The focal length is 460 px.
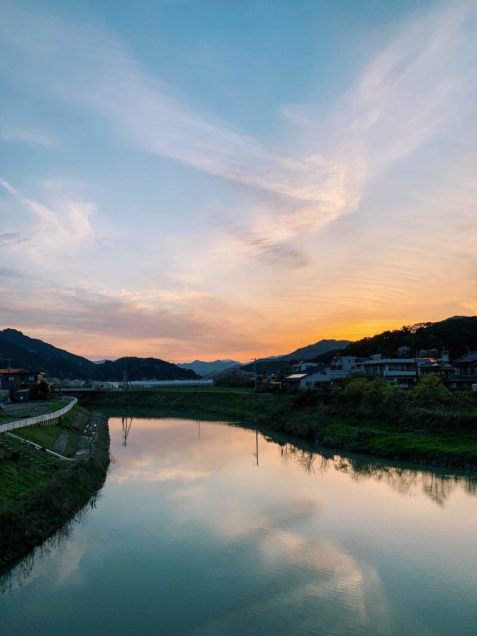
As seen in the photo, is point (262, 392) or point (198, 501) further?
point (262, 392)

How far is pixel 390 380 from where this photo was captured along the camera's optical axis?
5994 cm

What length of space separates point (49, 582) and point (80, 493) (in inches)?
302

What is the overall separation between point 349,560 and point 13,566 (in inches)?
388

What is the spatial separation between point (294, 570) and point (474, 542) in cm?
668

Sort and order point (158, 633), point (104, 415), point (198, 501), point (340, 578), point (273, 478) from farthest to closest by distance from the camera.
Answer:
point (104, 415), point (273, 478), point (198, 501), point (340, 578), point (158, 633)

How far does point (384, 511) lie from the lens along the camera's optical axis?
19.2 m

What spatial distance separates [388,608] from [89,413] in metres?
57.4

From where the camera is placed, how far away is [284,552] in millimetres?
14656

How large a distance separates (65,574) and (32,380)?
2469 inches

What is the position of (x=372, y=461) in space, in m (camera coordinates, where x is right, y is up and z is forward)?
(8.45, -9.03, 29.28)

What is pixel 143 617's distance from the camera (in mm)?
10805

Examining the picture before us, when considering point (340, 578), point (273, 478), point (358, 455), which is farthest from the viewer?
point (358, 455)

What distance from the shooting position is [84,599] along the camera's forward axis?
11742mm

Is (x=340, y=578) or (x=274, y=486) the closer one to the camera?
(x=340, y=578)

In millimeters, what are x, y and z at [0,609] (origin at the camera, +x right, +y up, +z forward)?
(-5795, -7093, 11289)

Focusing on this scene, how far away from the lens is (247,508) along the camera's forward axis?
19.9m

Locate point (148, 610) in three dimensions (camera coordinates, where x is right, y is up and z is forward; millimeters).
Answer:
(-2164, -7014, 11117)

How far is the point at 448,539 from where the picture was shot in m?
15.8

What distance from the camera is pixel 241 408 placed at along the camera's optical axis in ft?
207

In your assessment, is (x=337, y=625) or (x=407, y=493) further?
(x=407, y=493)

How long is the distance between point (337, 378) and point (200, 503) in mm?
43801

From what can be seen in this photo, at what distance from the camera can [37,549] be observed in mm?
14688
